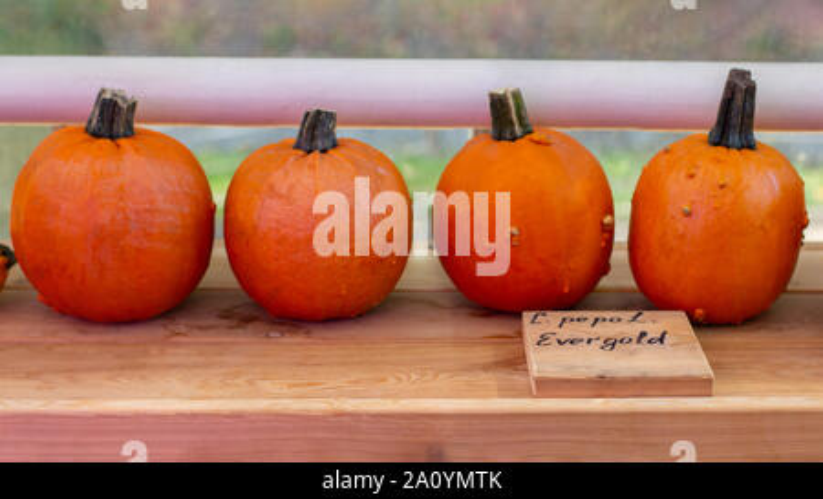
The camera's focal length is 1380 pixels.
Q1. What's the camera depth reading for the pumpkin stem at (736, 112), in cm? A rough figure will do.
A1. 100

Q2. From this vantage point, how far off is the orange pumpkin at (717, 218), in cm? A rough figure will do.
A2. 99

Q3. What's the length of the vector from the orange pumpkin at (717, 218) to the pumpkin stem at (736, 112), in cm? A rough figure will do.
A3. 8

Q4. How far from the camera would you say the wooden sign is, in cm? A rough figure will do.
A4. 94

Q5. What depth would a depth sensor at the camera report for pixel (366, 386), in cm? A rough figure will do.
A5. 94

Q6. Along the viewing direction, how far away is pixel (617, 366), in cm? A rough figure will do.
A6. 92

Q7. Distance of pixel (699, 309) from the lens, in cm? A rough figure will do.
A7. 102

